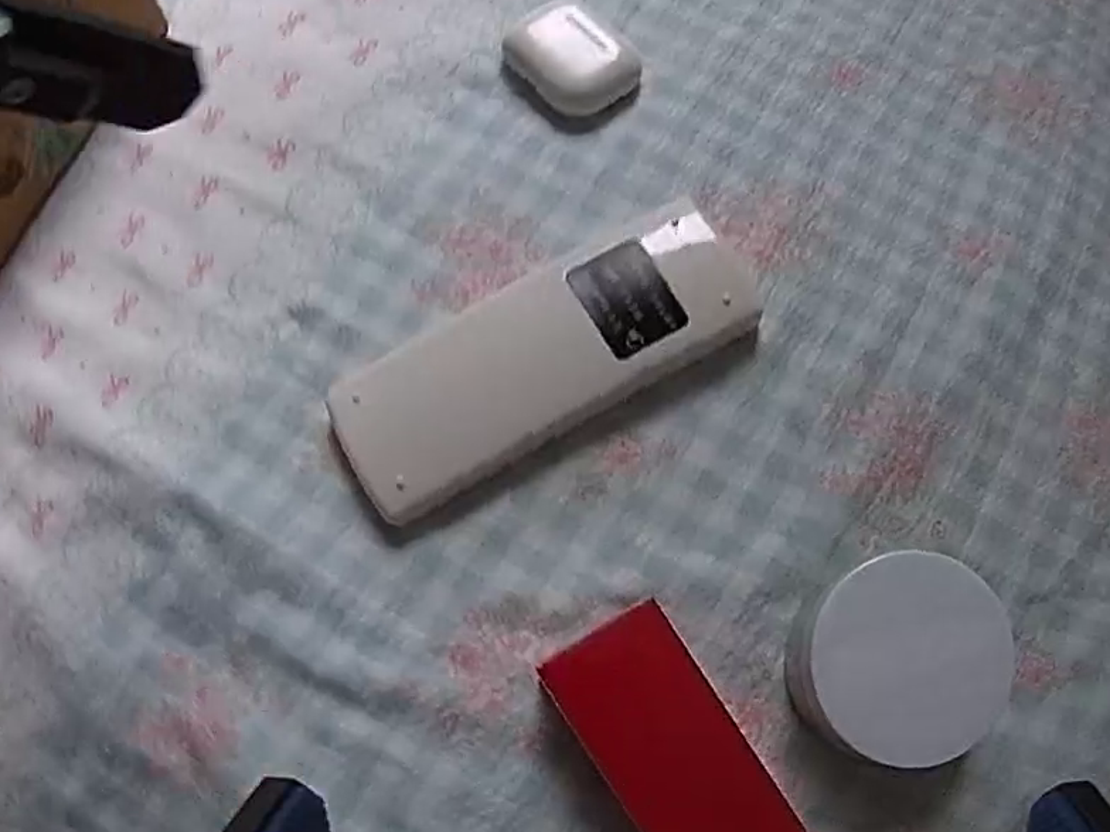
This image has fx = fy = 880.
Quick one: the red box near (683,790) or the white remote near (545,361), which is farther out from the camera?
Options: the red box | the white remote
the white remote

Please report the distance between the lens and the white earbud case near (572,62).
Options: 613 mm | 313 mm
313 mm

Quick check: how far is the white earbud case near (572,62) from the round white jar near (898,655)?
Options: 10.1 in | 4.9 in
10.1 in

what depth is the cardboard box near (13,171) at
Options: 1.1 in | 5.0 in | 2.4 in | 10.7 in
10.7 in

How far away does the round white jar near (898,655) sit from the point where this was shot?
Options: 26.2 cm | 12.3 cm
26.2 cm

